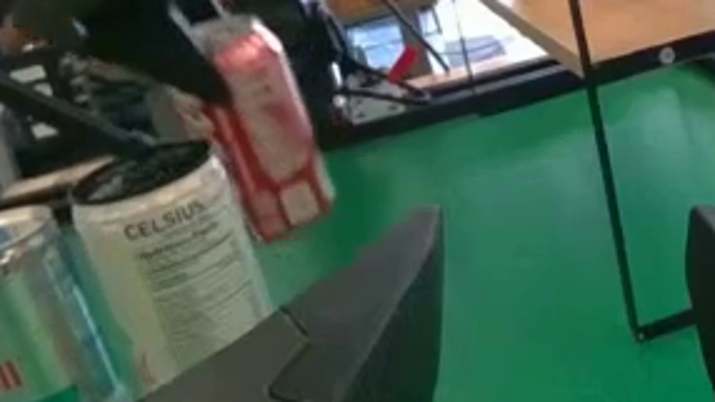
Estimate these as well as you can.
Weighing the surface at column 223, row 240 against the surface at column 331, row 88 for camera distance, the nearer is the surface at column 223, row 240.
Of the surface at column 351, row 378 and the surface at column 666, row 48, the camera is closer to the surface at column 351, row 378.
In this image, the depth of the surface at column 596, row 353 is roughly 16 inches.
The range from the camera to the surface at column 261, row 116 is 17 inches.
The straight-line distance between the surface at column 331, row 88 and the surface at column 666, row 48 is 19 inches.
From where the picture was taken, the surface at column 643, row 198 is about 22 inches away.
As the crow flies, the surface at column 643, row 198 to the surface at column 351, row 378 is 21 inches.
